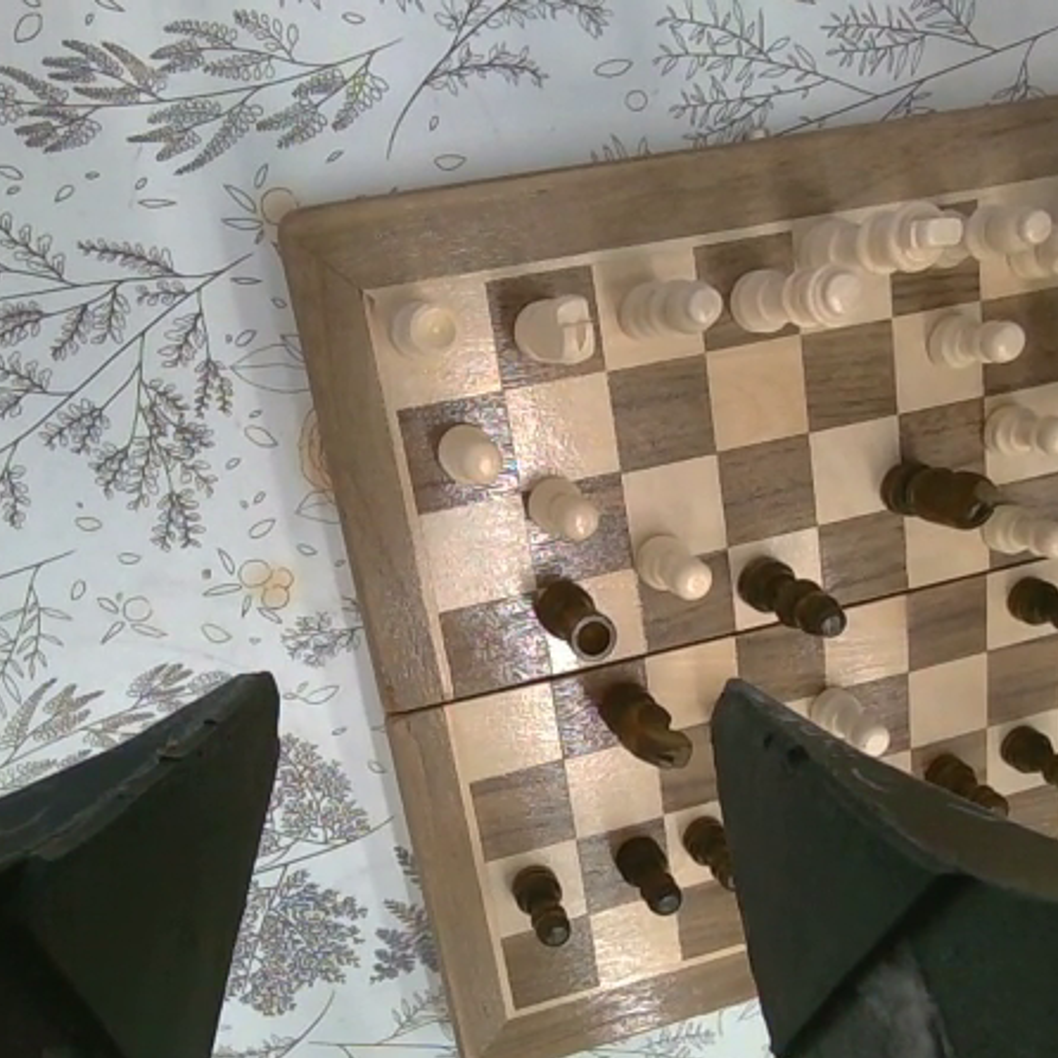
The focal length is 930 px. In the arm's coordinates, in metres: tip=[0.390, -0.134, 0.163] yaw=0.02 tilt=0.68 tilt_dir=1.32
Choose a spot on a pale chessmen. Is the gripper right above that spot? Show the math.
Pale chessmen: at (658, 307)
Where the gripper would land: (402, 554)
Offset right in the image ≈ 0.068 m
Offset up in the image ≈ 0.070 m
Image right, in the arm's axes = (cos(yaw), sin(yaw)) = (cos(0.02), sin(0.02)) = (1.000, 0.020)
Image up, in the arm's axes = (-sin(yaw), cos(yaw)) = (-0.020, 1.000)
Move = offset right · image right + offset up · image up = 0.068 · (1.000, 0.020) + 0.070 · (-0.020, 1.000) = (0.067, 0.071) m
New position = tip + move = (0.390, -0.134) + (0.067, 0.071) = (0.457, -0.063) m
Length of the move = √(0.067² + 0.071²) = 0.098 m
Lined up (within 0.02 m)? 0.098 ≥ 0.02, so no
